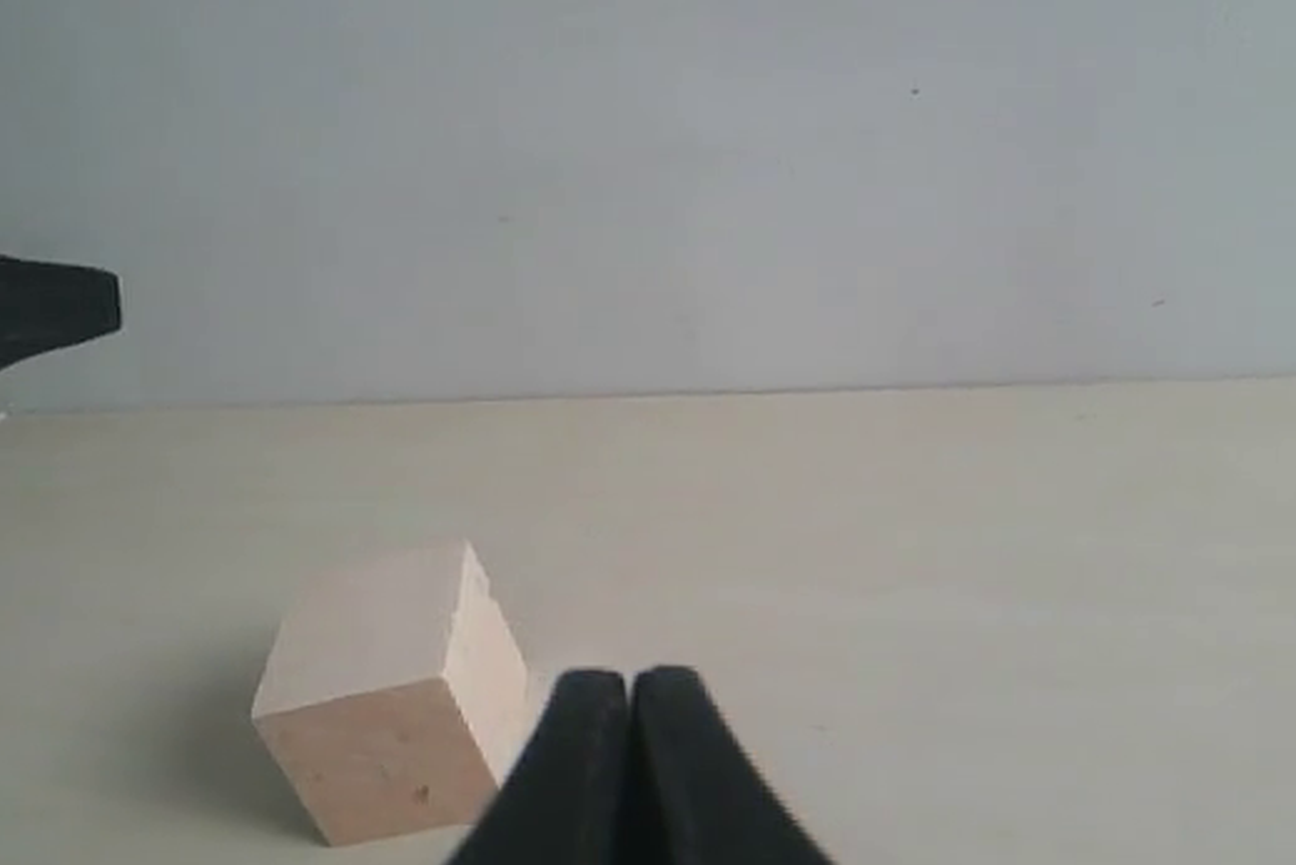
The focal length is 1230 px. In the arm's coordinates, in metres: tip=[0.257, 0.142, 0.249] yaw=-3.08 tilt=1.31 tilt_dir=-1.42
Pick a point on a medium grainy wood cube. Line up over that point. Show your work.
Medium grainy wood cube: at (387, 709)
Going straight down, the gripper lands: below the picture
Error right in the picture ≈ -0.154 m
Error up in the picture ≈ 0.228 m
Picture right, in the arm's axes = (cos(yaw), sin(yaw)) = (cos(-3.08), sin(-3.08)) = (-0.998, -0.062)
Picture up, in the arm's axes = (-sin(yaw), cos(yaw)) = (0.062, -0.998)
Move = error right × picture right + error up × picture up = -0.154 × (-0.998, -0.062) + 0.228 × (0.062, -0.998) = (0.168, -0.218) m
Target = tip + move = (0.257, 0.142) + (0.168, -0.218) = (0.425, -0.076) m
Distance to move = √(0.168² + (-0.218)²) = 0.275 m
Already lined up (within 0.02 m)? 0.275 ≥ 0.02, so no
